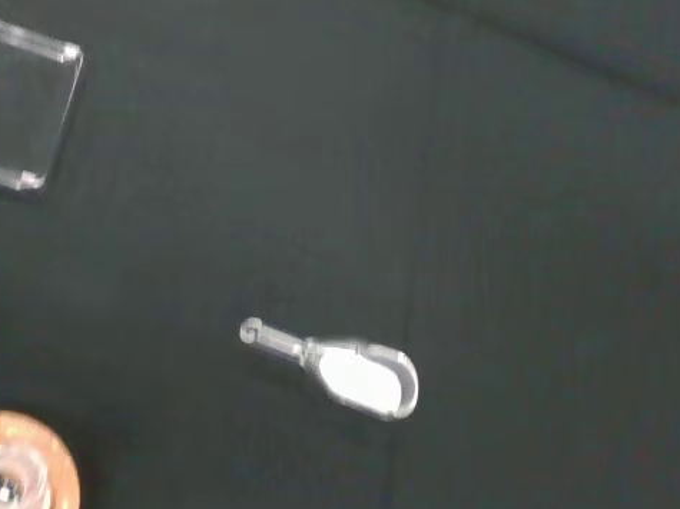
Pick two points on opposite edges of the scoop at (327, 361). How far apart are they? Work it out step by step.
Real span: about 11.0 cm
Opposite edges: (239, 329), (419, 395)
Apparent span = sqrt((419 - 239)^2 + (395 - 329)^2) = 192 px
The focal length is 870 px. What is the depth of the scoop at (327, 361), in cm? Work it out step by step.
Distance from the camera = focal length * real span / apparent span = 870 * 11.0 / 192 = 49.8 cm
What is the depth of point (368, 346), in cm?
50.0
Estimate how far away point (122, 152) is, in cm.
51.0
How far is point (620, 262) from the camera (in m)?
0.60
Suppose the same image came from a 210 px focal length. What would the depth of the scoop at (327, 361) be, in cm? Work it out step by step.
Distance from the camera = focal length * real span / apparent span = 210 * 11.0 / 192 = 12.0 cm
